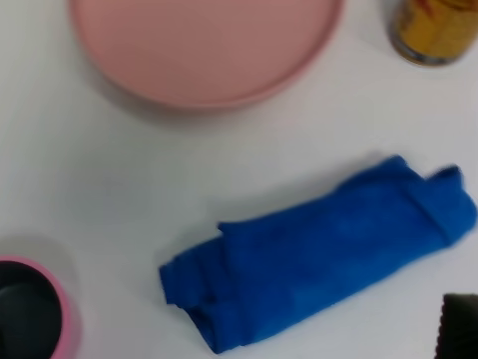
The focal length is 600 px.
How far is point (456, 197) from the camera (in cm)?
36.9
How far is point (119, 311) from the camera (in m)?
0.419
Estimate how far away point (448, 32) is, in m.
0.427
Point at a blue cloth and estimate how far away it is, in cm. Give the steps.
Position in the image: (316, 261)
Edges: (182, 308), (462, 181)
Apparent size = sqrt((462 - 182)**2 + (308 - 181)**2) = 307 px
True size ~ 18.9 cm
Distance = focal length * true size / apparent size = 600 * 18.9 / 307 = 36.9 cm
